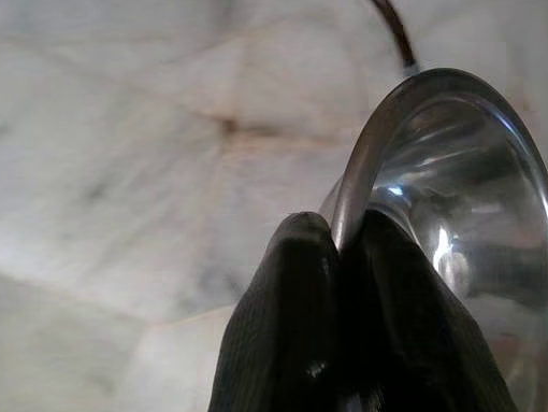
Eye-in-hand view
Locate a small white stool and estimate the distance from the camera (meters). Not in the image
Checking: how far is the shiny steel bowl at column 462, row 252 from my camera right now? Report lengths in meters. A rough figure will do. Approx. 0.16 metres
